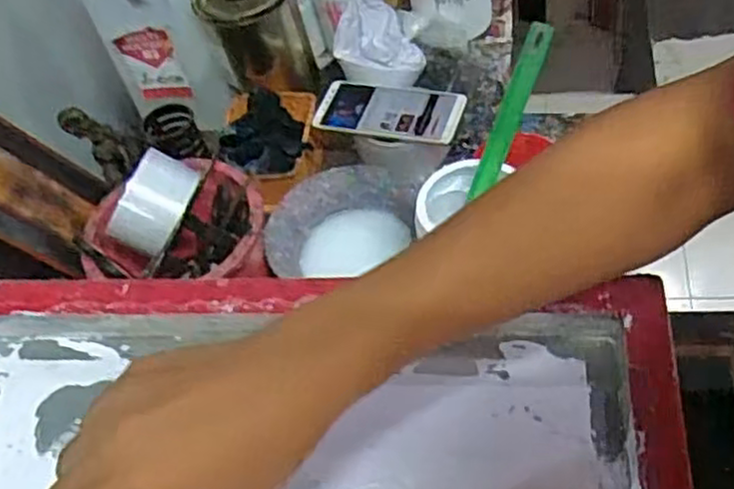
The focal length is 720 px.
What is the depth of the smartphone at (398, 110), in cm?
77.9
